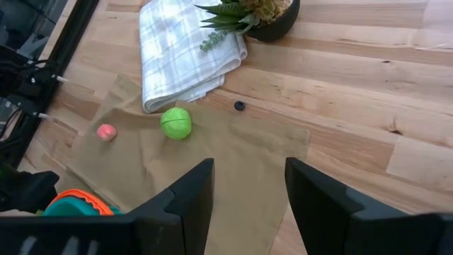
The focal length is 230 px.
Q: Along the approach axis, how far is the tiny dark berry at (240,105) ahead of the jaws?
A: Roughly 247 millimetres.
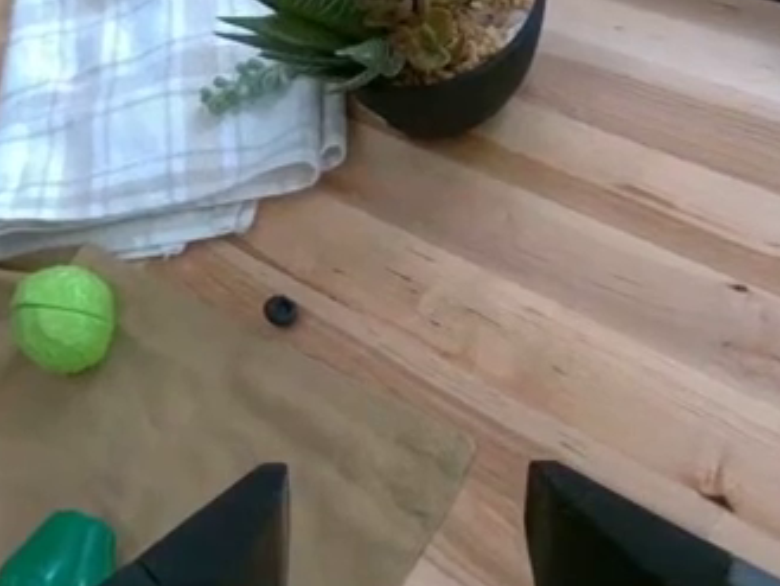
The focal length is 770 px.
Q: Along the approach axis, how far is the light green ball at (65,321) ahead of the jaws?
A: Roughly 244 millimetres.
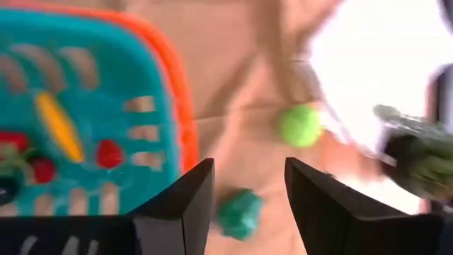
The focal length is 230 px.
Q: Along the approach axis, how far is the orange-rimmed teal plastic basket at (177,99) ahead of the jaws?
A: Roughly 62 millimetres.
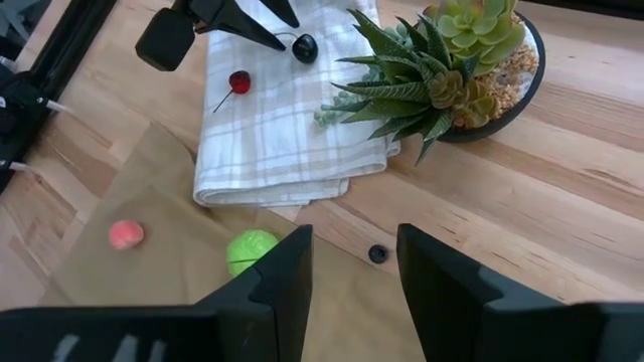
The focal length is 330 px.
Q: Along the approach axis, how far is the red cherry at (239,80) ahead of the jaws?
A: Roughly 256 millimetres.
